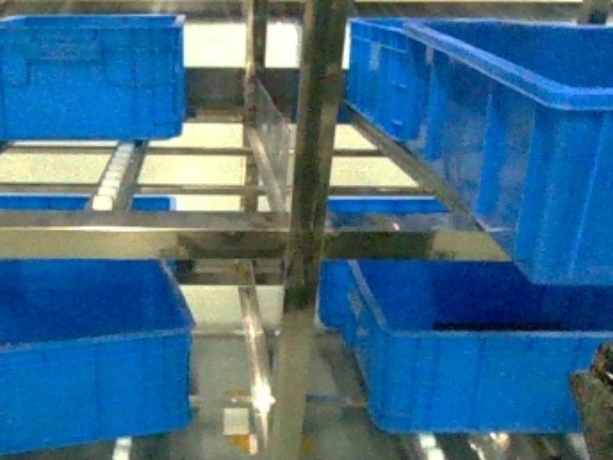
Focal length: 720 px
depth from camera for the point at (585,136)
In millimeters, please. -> 579
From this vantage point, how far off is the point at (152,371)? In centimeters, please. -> 98.3
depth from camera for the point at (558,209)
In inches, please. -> 23.9
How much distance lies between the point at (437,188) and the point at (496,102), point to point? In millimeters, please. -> 216
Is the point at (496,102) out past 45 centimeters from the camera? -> yes
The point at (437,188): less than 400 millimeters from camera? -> no
